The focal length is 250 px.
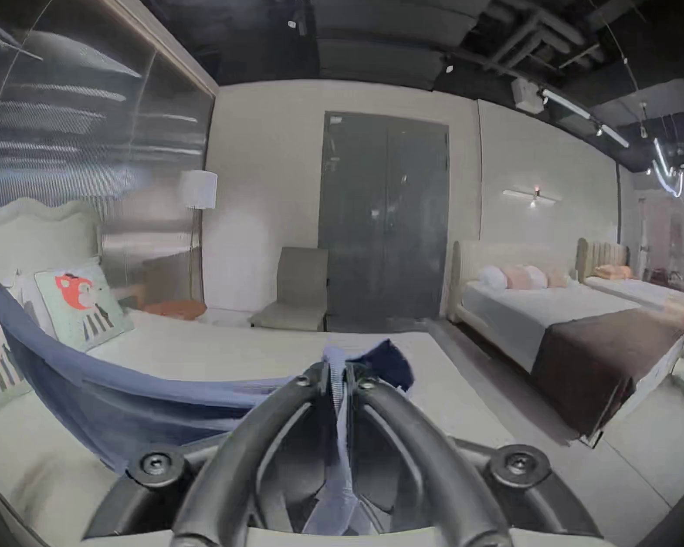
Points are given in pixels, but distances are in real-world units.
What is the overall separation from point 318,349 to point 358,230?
182.1 centimetres

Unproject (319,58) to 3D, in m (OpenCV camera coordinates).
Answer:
(-0.234, -2.190, 1.883)

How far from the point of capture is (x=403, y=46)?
158.5cm

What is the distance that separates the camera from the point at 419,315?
2.803 meters

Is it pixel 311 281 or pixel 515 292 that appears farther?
pixel 515 292

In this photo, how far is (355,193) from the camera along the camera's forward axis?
2.536 metres

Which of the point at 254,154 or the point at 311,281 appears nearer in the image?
the point at 311,281

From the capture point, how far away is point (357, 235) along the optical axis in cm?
262.0

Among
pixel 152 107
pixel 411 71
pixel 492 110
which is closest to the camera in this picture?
pixel 152 107

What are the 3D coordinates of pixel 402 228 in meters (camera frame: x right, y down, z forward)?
(0.657, -0.487, 2.612)

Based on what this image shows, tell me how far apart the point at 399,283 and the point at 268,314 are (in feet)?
5.368

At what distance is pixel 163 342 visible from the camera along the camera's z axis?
2.807 feet

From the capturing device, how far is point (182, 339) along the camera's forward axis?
3.020 feet

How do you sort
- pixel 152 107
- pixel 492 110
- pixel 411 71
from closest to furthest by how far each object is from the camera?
1. pixel 152 107
2. pixel 411 71
3. pixel 492 110

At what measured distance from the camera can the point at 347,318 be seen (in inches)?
109.38

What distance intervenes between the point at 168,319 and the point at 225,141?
2231 millimetres

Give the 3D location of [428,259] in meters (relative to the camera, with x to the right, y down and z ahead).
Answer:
(0.969, -0.148, 2.681)

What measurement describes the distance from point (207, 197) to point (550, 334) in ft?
8.941

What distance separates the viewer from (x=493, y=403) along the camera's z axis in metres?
1.247

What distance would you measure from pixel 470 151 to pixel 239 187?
2711 millimetres

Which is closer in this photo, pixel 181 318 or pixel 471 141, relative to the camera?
pixel 181 318

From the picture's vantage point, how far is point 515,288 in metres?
2.088

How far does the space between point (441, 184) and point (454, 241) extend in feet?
2.198
